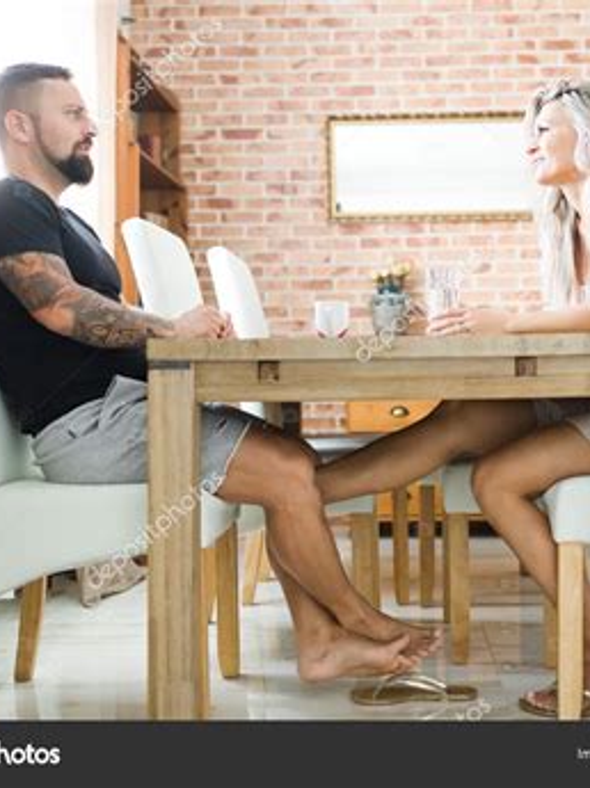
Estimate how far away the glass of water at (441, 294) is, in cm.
187.1
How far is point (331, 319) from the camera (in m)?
1.870
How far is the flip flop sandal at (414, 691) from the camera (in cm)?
189.6
